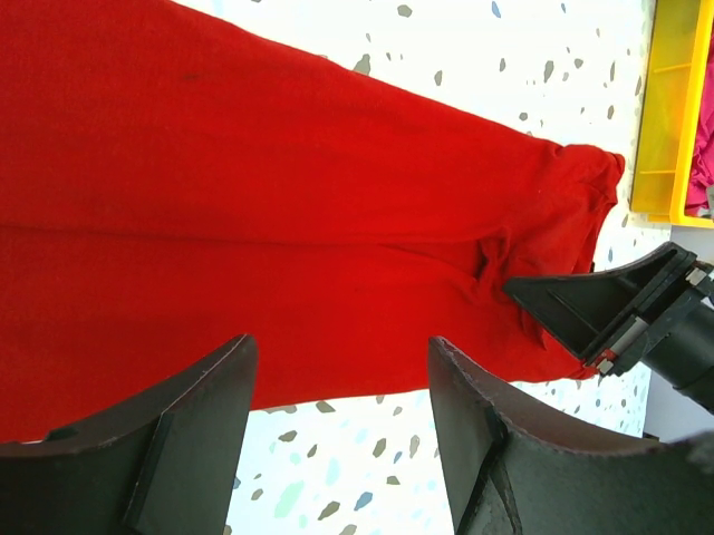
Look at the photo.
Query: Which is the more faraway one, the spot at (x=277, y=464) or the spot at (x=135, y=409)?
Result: the spot at (x=277, y=464)
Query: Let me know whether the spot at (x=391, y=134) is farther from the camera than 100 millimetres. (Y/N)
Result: Y
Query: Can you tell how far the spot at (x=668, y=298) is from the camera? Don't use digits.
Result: two hundred eighty-seven millimetres
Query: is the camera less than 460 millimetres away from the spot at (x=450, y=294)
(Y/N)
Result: Y
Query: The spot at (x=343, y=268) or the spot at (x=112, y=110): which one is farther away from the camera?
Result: the spot at (x=343, y=268)
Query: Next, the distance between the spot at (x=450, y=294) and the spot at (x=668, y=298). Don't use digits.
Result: one hundred fifty-one millimetres
